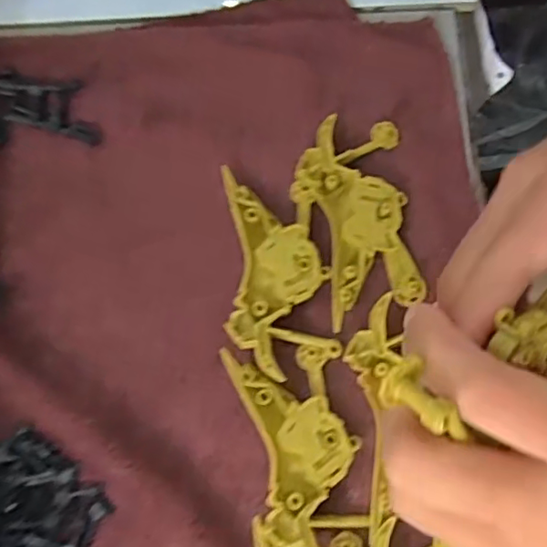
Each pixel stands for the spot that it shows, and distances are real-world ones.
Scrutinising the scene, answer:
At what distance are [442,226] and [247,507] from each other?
0.17 m

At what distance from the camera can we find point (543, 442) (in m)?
0.14

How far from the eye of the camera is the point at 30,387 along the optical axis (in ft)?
0.92

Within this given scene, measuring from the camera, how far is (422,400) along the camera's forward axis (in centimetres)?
14.3

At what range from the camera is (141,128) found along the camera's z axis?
31.4 centimetres

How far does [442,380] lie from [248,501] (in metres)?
0.16

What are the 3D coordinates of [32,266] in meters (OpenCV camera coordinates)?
(-0.121, -0.004, 0.305)

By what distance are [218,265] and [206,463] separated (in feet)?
0.31

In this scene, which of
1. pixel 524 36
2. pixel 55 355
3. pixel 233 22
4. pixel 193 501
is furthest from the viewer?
pixel 524 36

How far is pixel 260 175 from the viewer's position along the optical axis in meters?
0.31

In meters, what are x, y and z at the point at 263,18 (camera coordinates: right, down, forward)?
(-0.005, -0.144, 0.324)

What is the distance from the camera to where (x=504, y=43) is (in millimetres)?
947

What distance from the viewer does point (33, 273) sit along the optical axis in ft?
1.00

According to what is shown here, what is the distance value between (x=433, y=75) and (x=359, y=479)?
21.3 cm

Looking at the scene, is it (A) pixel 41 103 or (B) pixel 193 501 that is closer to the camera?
(B) pixel 193 501

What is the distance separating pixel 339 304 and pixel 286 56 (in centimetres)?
14.1

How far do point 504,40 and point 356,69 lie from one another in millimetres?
788

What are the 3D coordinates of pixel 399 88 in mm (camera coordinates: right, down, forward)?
(68, -99, 302)

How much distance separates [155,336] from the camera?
0.949 ft

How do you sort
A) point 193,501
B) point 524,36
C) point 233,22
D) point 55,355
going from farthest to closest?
1. point 524,36
2. point 233,22
3. point 55,355
4. point 193,501

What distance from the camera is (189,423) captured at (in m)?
0.28

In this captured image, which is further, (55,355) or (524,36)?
(524,36)

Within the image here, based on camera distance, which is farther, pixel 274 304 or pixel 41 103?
pixel 41 103
